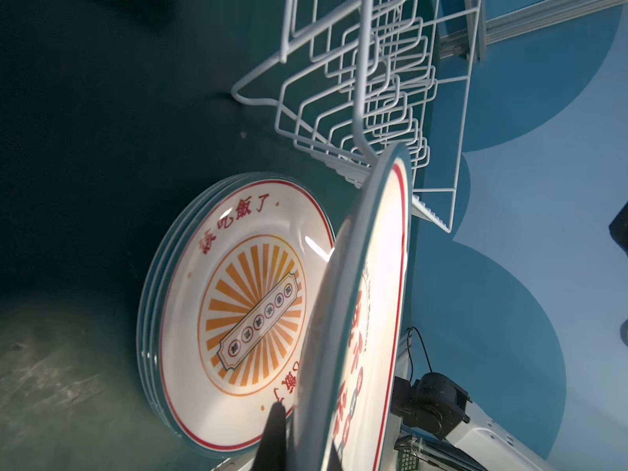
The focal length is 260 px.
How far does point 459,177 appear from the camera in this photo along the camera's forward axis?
0.73m

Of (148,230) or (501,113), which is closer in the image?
(148,230)

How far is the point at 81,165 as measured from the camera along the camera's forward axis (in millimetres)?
122

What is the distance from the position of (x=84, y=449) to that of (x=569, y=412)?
886mm

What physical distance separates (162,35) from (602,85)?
0.84 m

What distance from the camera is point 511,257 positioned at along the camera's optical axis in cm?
67.2

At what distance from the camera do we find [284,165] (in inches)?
9.72

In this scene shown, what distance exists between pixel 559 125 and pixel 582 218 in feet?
0.65

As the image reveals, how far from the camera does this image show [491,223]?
693 millimetres

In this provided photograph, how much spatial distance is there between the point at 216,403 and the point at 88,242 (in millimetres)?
123

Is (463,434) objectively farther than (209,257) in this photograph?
Yes

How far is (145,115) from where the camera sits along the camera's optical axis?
0.14 metres

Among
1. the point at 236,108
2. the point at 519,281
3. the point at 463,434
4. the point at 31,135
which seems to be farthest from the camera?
the point at 519,281

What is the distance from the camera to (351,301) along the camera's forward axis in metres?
0.07

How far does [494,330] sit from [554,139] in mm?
431

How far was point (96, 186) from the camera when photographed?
0.419 feet

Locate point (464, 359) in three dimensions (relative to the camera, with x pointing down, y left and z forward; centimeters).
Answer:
(30.8, -39.4, 71.0)

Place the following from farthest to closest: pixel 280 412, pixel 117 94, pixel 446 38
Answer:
pixel 446 38 > pixel 117 94 > pixel 280 412

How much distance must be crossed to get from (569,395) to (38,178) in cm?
92.5

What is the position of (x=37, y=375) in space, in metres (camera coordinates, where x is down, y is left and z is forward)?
(0.062, 0.133, 0.112)

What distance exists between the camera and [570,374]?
2.006ft

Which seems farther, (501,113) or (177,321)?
(501,113)

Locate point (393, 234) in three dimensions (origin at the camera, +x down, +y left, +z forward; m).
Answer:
(0.000, -0.045, 0.158)
